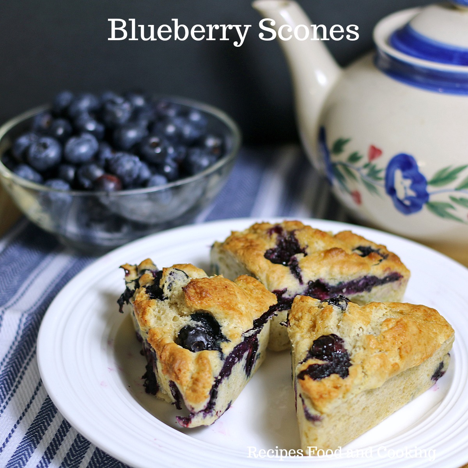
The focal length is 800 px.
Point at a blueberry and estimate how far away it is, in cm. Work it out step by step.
Pixel: (330, 358)
Endpoints: (302, 379), (344, 342)
Size in the image = √((344 − 302)² + (379 − 342)²) = 56 px
Real size ≈ 1.9 cm
Distance from the camera = focal length × real size ÷ size in the image = 800 × 1.9 ÷ 56 = 27.1 cm
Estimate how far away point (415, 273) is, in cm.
33.1
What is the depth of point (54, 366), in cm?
27.8
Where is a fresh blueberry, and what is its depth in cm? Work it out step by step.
Pixel: (44, 153)
Endpoints: (30, 164), (59, 142)
Size in the image = √((59 − 30)² + (164 − 142)²) = 36 px
Real size ≈ 1.6 cm
Distance from the camera = focal length × real size ÷ size in the image = 800 × 1.6 ÷ 36 = 35.6 cm
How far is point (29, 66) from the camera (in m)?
0.45
